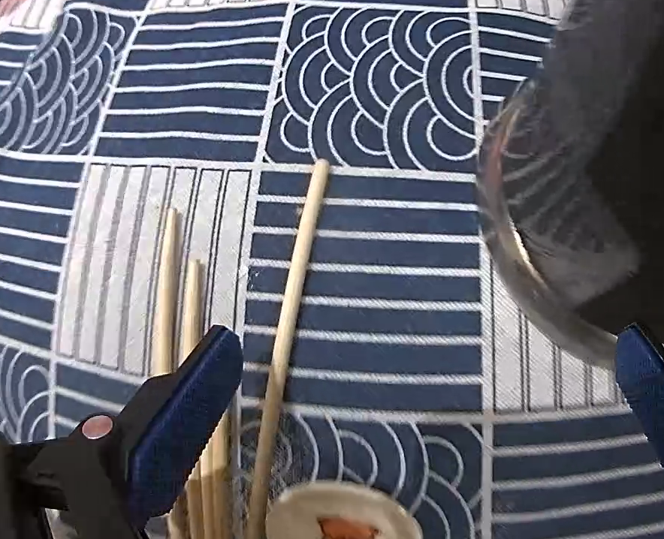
From the viewpoint of this shot, is the patterned tablecloth at (379,61) under 300 mm away? (yes/no)
yes

closest to cam between point (364,295) and point (537,132)?
point (537,132)

depth from camera for point (256,411)
Use millimeters.
approximately 134 mm

